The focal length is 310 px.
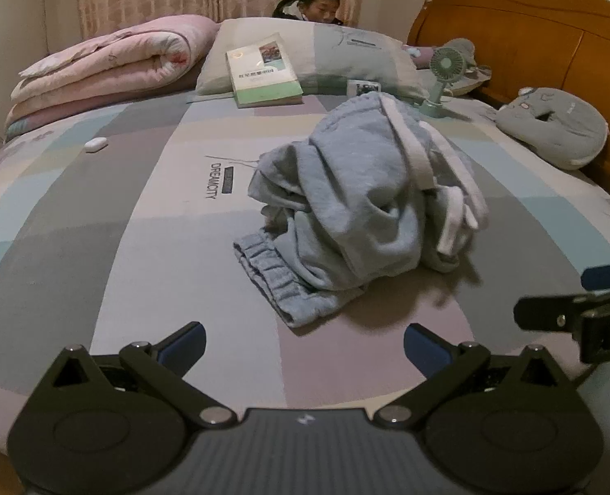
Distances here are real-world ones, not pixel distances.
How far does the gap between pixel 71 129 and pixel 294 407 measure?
98.4cm

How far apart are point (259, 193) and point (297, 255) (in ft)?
0.236

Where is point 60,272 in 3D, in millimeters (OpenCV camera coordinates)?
(-288, 28, 274)

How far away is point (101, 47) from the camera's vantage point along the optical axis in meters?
0.694

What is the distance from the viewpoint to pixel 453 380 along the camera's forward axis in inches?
2.66

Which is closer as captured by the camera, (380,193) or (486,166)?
(380,193)

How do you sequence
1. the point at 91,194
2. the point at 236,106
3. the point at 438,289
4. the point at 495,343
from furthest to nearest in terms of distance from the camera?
the point at 236,106
the point at 91,194
the point at 438,289
the point at 495,343

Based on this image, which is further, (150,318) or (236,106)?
(236,106)

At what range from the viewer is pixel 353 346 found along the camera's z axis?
236mm

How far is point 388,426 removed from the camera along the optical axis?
0.053 metres

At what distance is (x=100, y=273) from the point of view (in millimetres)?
278

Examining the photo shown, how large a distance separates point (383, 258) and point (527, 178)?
52.1 centimetres

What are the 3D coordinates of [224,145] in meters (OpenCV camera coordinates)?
(-0.145, -0.185, 0.515)

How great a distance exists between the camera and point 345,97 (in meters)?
0.786

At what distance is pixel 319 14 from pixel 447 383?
5.074ft

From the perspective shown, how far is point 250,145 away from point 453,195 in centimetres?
38.0

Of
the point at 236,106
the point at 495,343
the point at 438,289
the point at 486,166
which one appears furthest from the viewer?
the point at 236,106

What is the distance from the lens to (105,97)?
809 mm

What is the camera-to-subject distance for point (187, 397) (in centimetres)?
6.3

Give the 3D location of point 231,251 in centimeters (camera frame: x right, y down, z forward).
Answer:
(-7.6, 0.4, 31.2)

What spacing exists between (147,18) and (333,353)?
2683 mm

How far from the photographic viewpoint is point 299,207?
0.278 m

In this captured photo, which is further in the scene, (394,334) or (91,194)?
(91,194)
